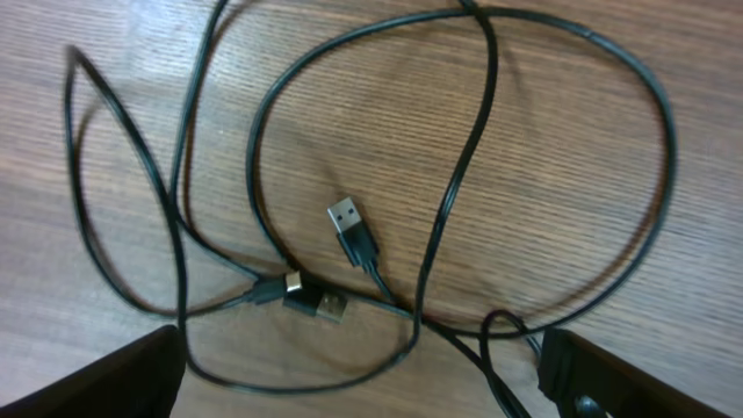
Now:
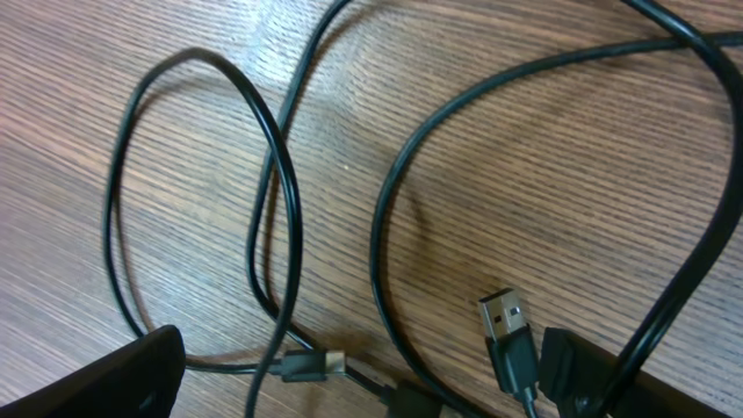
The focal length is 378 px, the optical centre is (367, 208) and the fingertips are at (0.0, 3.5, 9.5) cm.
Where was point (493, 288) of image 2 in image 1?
[338, 200]
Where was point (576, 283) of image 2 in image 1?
[390, 185]
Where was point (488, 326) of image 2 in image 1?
[334, 224]
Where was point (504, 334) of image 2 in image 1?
[347, 228]
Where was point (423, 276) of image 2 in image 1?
[290, 202]
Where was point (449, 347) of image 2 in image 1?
[318, 249]
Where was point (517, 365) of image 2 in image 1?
[360, 247]
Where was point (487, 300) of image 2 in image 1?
[331, 206]
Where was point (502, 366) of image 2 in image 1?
[350, 250]
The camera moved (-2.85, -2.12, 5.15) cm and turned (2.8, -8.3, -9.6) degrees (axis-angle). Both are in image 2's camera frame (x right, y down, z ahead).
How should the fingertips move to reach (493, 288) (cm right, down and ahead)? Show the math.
Same point in image 1: (338, 200)
Lens distortion: small
With the camera's turn undone = (338, 200) rotated by (-2.8, 8.3, 9.6) degrees = (393, 218)
Shift in x = 393 − 493 = -100 px
Pixels from centre = 393 − 367 = 26 px
Depth = (focal length × move right − pixels from centre × move ahead) ÷ shift = (378 × (-2.85) − 26 × 5.15) ÷ (-100) = (-1077.3 − 133.9) ÷ (-100) = -1211.2 ÷ (-100) = 12.1 cm
Right of the camera = (x − centre x) × depth ÷ focal length = (493 − 367) × 12.1 ÷ 378 = 4.0 cm
Down from the camera = (y − centre y) × depth ÷ focal length = (288 − 208) × 12.1 ÷ 378 = 2.6 cm
Offset = (right, down, depth) − fingertips = (4.0, 2.6, 12.1) − (0.0, 3.5, 9.5) = (4.0, -0.9, 2.6) cm
Would closing now pinch that exact spot? no
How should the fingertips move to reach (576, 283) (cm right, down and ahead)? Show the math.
Same point in image 1: (390, 185)
Lens distortion: small
With the camera's turn undone = (390, 185) rotated by (-2.8, 8.3, 9.6) degrees = (448, 212)
Shift in x = 448 − 576 = -128 px
Pixels from centre = 448 − 367 = 81 px
Depth = (focal length × move right − pixels from centre × move ahead) ÷ shift = (378 × (-2.85) − 81 × 5.15) ÷ (-128) = (-1077.3 − 417.15) ÷ (-128) = -1494.45 ÷ (-128) = 11.7 cm
Right of the camera = (x − centre x) × depth ÷ focal length = (576 − 367) × 11.7 ÷ 378 = 6.5 cm
Down from the camera = (y − centre y) × depth ÷ focal length = (283 − 208) × 11.7 ÷ 378 = 2.3 cm
Offset = (right, down, depth) − fingertips = (6.5, 2.3, 11.7) − (0.0, 3.5, 9.5) = (6.5, -1.2, 2.2) cm
Would closing now pinch that exact spot? no
